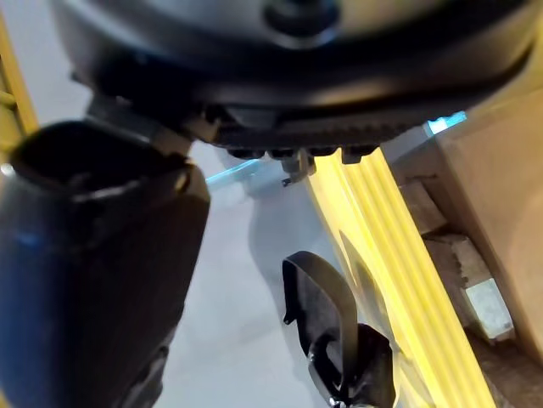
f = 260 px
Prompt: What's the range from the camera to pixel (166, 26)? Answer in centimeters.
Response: 4.2 cm from the camera.

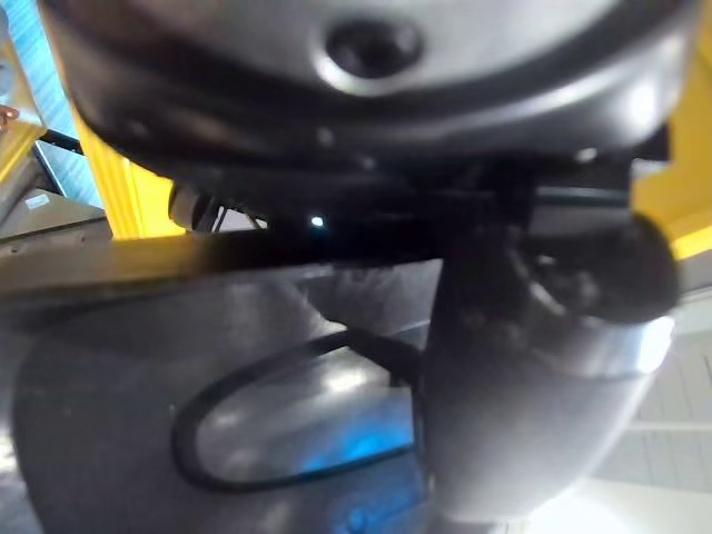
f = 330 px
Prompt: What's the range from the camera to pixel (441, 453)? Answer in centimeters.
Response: 7.5 cm from the camera.

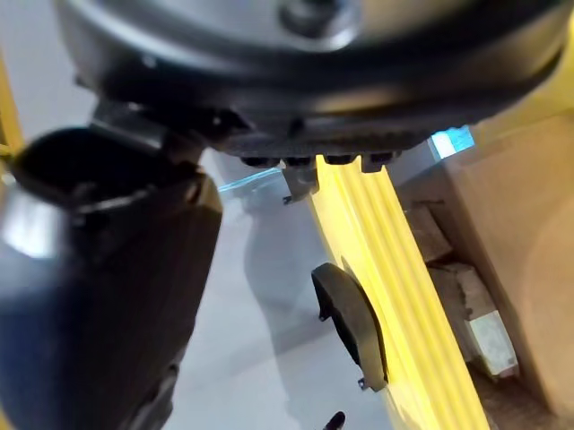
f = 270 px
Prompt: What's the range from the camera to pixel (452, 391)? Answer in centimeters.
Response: 24.9 cm from the camera.

